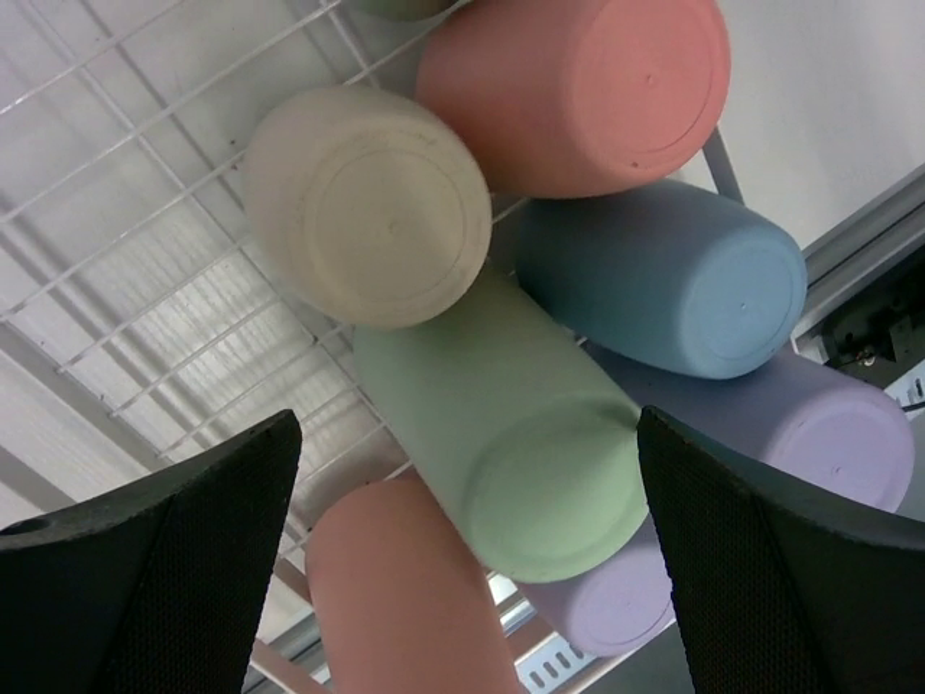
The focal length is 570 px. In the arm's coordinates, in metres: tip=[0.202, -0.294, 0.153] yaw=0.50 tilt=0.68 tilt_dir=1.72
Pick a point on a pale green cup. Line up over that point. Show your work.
Pale green cup: at (506, 434)
Going straight down, the gripper lands at: (458, 412)
Error right in the image ~ 0.009 m
Error up in the image ~ -0.003 m
Image right, in the arm's axes = (cos(yaw), sin(yaw)) = (cos(0.50), sin(0.50)) = (0.878, 0.479)
Image up, in the arm's axes = (-sin(yaw), cos(yaw)) = (-0.479, 0.878)
Move = error right * image right + error up * image up = 0.009 * (0.878, 0.479) + (-0.003) * (-0.479, 0.878) = (0.009, 0.002) m
Target = tip + move = (0.202, -0.294) + (0.009, 0.002) = (0.211, -0.292) m
Distance to move = sqrt(0.009**2 + 0.002**2) = 0.009 m
Lined up already (within 0.02 m)? 0.009 < 0.02, so yes
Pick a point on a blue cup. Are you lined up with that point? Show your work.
Blue cup: at (665, 275)
Going straight down, the gripper lands at: (458, 412)
Error right in the image ~ 0.071 m
Error up in the image ~ 0.033 m
Image right, in the arm's axes = (cos(yaw), sin(yaw)) = (cos(0.50), sin(0.50)) = (0.878, 0.479)
Image up, in the arm's axes = (-sin(yaw), cos(yaw)) = (-0.479, 0.878)
Move = error right * image right + error up * image up = 0.071 * (0.878, 0.479) + 0.033 * (-0.479, 0.878) = (0.047, 0.063) m
Target = tip + move = (0.202, -0.294) + (0.047, 0.063) = (0.249, -0.231) m
Distance to move = sqrt(0.047**2 + 0.063**2) = 0.079 m
Lined up (within 0.02 m)? 0.079 >= 0.02, so no
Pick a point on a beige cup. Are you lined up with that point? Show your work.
Beige cup: at (369, 203)
Going straight down, the gripper lands at: (458, 412)
Error right in the image ~ -0.022 m
Error up in the image ~ 0.055 m
Image right, in the arm's axes = (cos(yaw), sin(yaw)) = (cos(0.50), sin(0.50)) = (0.878, 0.479)
Image up, in the arm's axes = (-sin(yaw), cos(yaw)) = (-0.479, 0.878)
Move = error right * image right + error up * image up = -0.022 * (0.878, 0.479) + 0.055 * (-0.479, 0.878) = (-0.046, 0.038) m
Target = tip + move = (0.202, -0.294) + (-0.046, 0.038) = (0.156, -0.256) m
Distance to move = sqrt((-0.046)**2 + 0.038**2) = 0.060 m
Lined up (within 0.02 m)? 0.060 >= 0.02, so no
